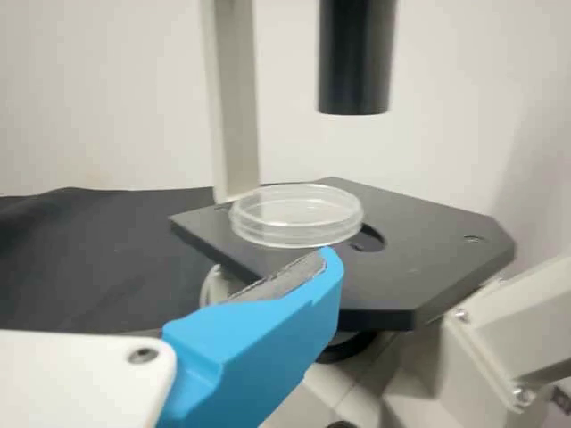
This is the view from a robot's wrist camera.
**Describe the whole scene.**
A transparent round dish rests on a black, angular platform that has a hole in it, and a black cylinder hangs above. A bright blue gripper finger with a grey pad reaches in from the lower left, next to a white part with a screw. Behind them are a dark surface on the left and a plain pale wall.

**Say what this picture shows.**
A clear, shallow round dish sits on a dark flat platform beneath a black cylinder, with a blue gripper finger in the foreground.

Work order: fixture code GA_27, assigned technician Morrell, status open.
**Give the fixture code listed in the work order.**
GA_27

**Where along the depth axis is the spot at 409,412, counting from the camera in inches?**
7.7

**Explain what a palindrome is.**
A palindrome is a word or phrase that reads the same forwards and backwards, such as "level".

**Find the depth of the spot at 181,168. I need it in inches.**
40.8

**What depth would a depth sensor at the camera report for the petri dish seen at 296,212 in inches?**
11.3

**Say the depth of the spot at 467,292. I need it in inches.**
8.0

